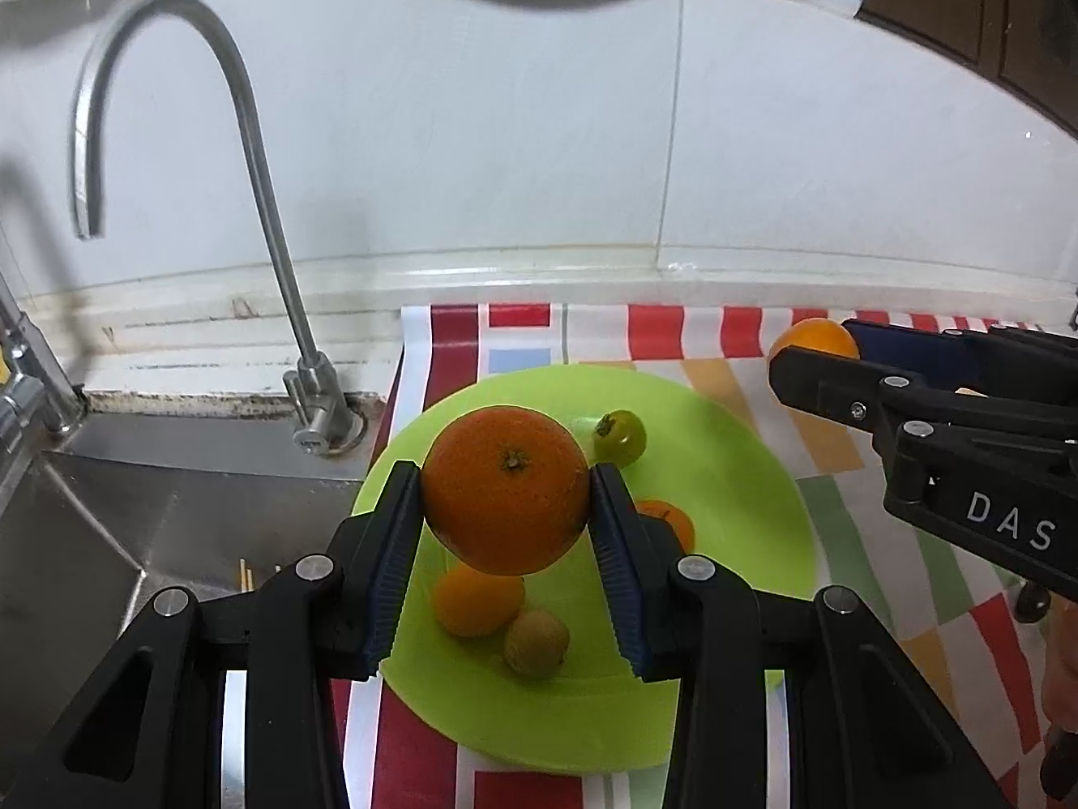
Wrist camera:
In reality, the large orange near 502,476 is 1.4 in wide.
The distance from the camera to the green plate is 5.8 in.
